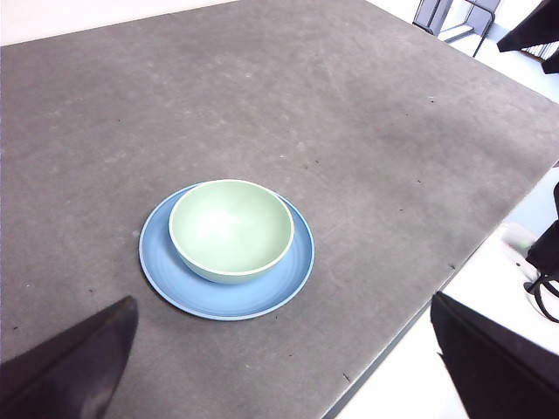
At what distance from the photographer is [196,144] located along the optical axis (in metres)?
0.604

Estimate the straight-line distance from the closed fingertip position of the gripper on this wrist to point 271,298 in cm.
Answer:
32.5

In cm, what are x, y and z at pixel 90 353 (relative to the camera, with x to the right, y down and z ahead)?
(-4.8, 3.5, 9.7)

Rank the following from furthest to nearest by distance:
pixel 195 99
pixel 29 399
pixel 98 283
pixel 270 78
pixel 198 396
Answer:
pixel 270 78 > pixel 195 99 > pixel 98 283 > pixel 198 396 > pixel 29 399

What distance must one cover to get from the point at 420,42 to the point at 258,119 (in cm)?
56.6

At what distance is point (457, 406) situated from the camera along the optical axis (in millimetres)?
408

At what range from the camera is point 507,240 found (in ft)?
1.886

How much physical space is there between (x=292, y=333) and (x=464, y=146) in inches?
19.51

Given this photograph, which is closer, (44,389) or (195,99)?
(44,389)

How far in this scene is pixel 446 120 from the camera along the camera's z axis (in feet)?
2.524

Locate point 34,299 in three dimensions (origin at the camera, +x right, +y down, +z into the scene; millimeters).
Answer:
(-255, 91, 404)

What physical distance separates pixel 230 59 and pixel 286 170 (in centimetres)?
32.5

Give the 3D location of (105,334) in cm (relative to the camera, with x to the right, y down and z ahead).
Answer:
(-4.7, 3.2, 10.3)

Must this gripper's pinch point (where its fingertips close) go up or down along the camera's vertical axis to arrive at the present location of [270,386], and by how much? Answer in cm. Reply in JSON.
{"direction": "down", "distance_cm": 14.2}

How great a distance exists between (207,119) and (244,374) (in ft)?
1.357

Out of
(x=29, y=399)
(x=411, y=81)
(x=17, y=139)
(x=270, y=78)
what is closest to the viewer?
(x=29, y=399)

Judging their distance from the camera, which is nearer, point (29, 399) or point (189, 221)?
point (29, 399)

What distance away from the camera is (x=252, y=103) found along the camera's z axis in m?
0.701

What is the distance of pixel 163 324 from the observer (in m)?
0.410

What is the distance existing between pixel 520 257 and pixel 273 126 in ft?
1.374

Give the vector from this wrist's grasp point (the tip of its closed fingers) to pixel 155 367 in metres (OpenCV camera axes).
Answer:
(-0.126, 0.121, 0.258)

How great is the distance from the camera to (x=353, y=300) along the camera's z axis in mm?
466

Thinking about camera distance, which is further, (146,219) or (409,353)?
(146,219)

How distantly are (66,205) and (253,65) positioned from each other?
1.497 ft

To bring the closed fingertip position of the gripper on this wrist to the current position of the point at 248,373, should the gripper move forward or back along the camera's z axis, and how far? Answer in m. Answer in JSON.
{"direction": "forward", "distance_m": 0.269}

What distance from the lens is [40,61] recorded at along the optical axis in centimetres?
67.7

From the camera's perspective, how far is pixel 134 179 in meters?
0.537
